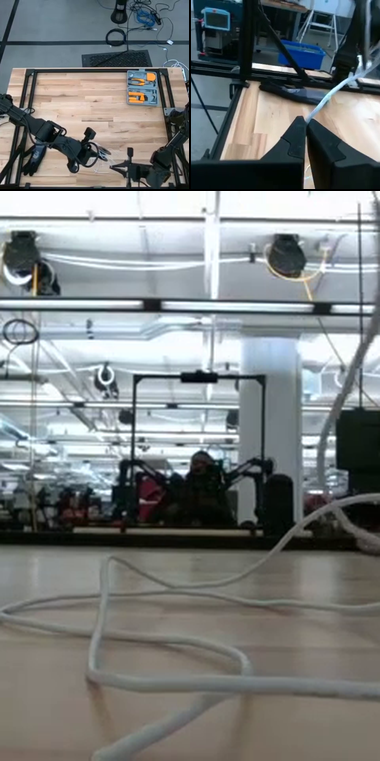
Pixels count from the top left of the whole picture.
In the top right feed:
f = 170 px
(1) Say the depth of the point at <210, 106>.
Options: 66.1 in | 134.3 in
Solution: 66.1 in
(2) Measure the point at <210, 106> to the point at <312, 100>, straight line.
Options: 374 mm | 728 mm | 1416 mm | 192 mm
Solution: 1416 mm
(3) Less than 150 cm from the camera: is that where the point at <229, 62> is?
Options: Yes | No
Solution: No
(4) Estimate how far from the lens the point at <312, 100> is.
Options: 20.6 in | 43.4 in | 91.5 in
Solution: 20.6 in
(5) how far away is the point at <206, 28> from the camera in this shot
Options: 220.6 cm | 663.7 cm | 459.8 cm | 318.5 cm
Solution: 220.6 cm
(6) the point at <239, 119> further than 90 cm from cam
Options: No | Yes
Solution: No
